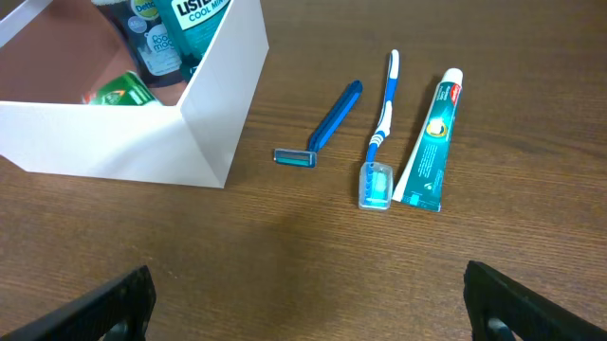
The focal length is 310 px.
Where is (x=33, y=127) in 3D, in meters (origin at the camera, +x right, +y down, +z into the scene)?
(-0.187, -0.029, 0.213)

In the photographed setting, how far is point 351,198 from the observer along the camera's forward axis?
239 mm

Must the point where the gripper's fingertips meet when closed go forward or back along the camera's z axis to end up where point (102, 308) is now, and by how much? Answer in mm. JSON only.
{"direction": "back", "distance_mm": 22}

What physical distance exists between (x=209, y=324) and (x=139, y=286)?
0.128 m

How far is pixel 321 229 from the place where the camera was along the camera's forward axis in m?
0.227

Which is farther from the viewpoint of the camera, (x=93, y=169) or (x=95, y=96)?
(x=95, y=96)

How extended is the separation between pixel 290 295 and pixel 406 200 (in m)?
0.106

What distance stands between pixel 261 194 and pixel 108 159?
0.399ft

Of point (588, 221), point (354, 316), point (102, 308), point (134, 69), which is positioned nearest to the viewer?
point (102, 308)

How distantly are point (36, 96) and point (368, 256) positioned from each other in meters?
0.328

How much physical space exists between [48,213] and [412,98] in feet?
1.106

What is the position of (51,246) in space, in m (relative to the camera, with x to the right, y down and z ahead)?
(-0.194, 0.061, 0.238)

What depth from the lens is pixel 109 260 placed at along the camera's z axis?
0.747 ft

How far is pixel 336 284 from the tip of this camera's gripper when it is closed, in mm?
119

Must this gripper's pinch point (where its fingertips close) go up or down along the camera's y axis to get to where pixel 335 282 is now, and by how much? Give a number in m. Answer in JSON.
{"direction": "down", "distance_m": 0.041}

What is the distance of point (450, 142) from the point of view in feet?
0.855

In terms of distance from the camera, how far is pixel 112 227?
0.243m

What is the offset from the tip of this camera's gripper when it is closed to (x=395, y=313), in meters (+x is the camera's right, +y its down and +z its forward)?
(0.059, 0.055, 0.096)

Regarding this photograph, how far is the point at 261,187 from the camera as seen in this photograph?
252mm

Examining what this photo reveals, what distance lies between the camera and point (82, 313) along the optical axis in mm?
67

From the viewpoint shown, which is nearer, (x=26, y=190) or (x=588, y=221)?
(x=588, y=221)

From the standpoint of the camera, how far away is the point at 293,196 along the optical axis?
24.5 cm

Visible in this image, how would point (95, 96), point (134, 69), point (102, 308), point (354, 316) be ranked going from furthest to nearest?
point (134, 69) > point (95, 96) > point (354, 316) > point (102, 308)

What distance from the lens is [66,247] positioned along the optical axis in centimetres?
23.6

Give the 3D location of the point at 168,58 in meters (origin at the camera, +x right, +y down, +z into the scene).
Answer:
(-0.132, -0.111, 0.304)

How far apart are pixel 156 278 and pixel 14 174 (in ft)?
0.624

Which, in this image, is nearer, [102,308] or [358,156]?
[102,308]
